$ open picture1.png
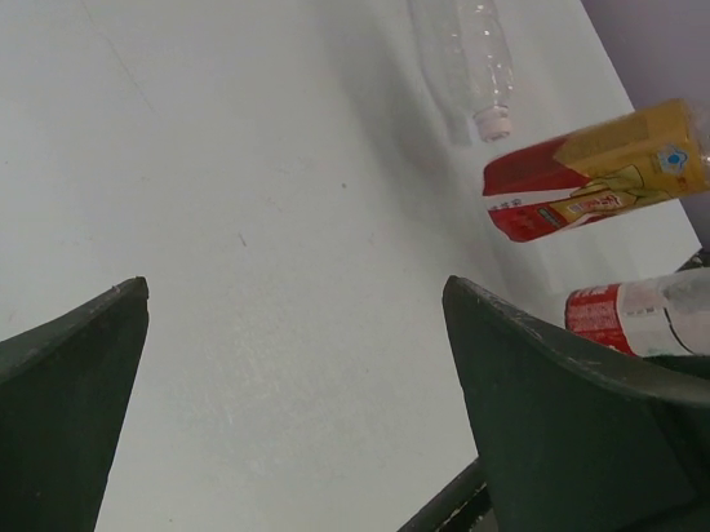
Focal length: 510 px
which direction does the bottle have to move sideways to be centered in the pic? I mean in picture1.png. left
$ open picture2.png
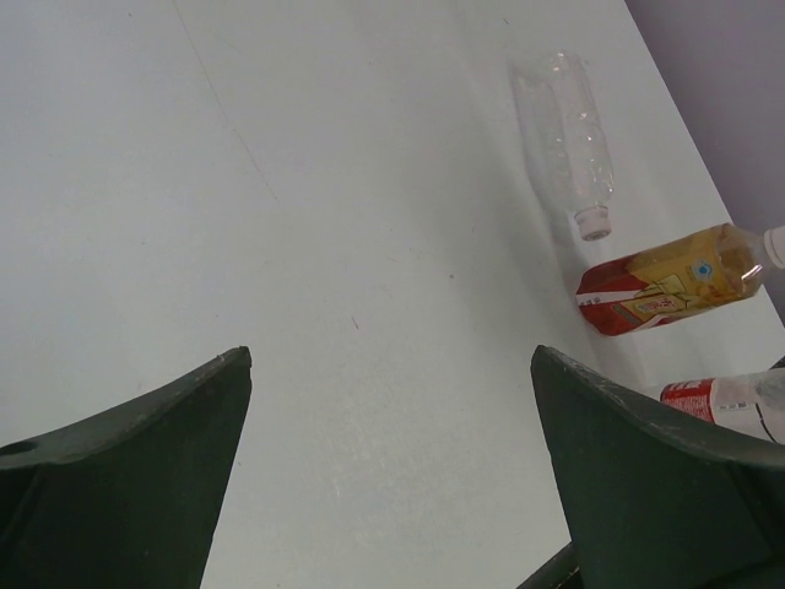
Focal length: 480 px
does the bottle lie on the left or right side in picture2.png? right
